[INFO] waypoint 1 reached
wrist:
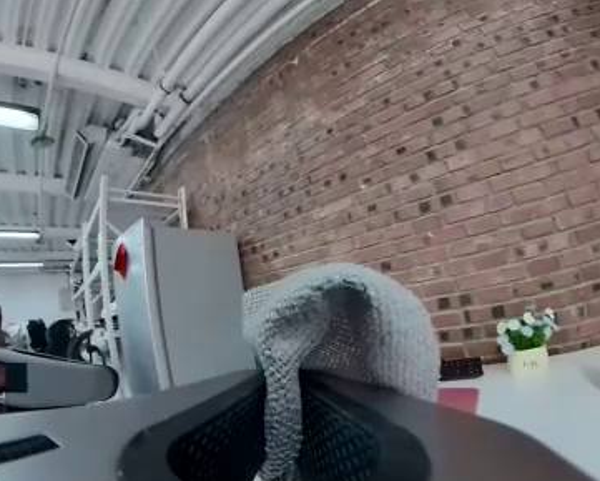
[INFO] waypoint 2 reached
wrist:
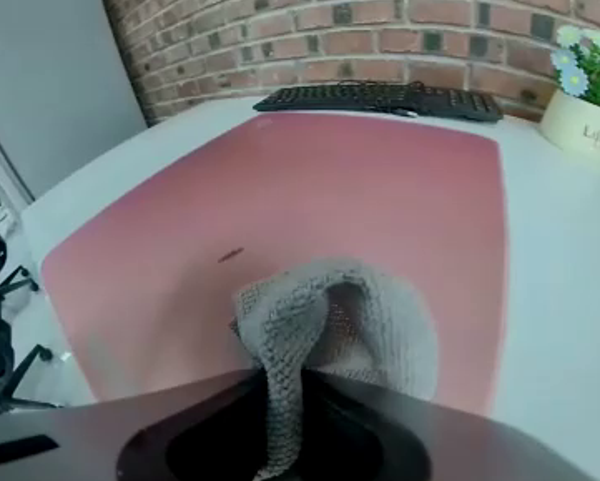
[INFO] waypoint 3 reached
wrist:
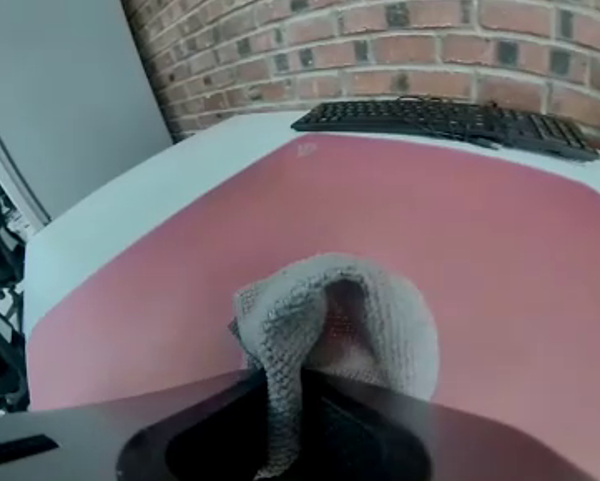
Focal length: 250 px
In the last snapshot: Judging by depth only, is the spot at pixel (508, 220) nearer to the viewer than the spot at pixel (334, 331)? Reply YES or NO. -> NO
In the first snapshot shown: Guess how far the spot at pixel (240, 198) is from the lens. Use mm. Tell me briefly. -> Roughly 1478 mm.
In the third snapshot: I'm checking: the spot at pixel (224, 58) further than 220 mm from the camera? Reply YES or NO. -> YES
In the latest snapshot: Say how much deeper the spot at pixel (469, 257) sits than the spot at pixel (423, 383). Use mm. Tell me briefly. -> It's 50 mm deeper.
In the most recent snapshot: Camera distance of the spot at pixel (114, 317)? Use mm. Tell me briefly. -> The depth is 160 mm.
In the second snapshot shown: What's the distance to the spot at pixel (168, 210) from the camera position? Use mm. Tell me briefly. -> The depth is 239 mm.
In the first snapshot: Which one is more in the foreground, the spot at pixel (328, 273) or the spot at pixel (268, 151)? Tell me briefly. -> The spot at pixel (328, 273), I think.
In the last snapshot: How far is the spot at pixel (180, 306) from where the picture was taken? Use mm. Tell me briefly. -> Somewhere near 159 mm.
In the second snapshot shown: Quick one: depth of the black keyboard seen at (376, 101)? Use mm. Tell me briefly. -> 372 mm, roughly.
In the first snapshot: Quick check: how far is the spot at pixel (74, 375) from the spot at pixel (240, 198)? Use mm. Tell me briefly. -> Somewhere around 1415 mm.
